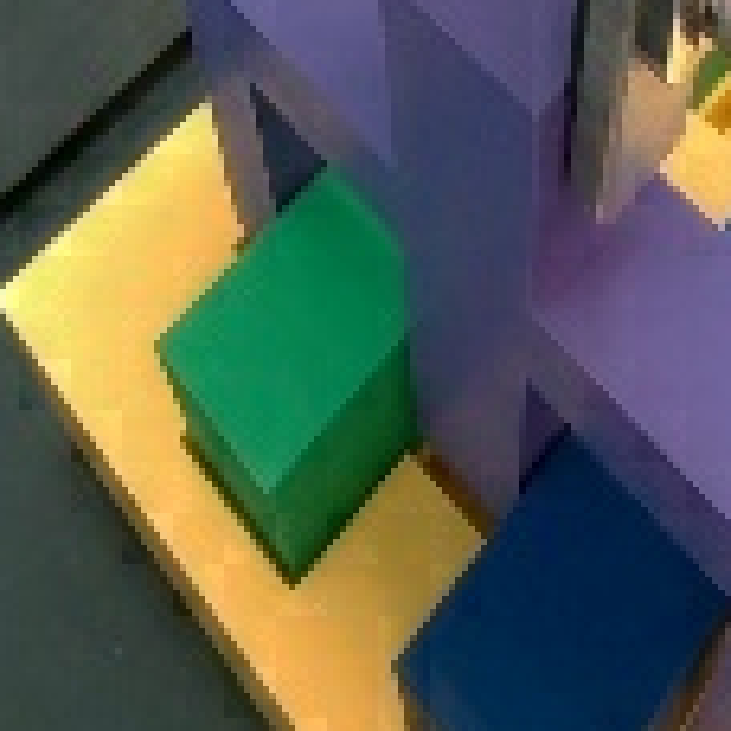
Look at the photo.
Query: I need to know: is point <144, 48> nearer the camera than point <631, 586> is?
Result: No.
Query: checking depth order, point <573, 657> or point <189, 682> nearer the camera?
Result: Point <573, 657>.
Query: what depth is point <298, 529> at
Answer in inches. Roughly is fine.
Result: 8 inches.
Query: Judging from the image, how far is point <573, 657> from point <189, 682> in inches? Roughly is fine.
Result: 5 inches.
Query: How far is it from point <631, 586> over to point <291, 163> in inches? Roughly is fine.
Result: 4 inches.
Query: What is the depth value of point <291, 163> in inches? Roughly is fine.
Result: 9 inches.
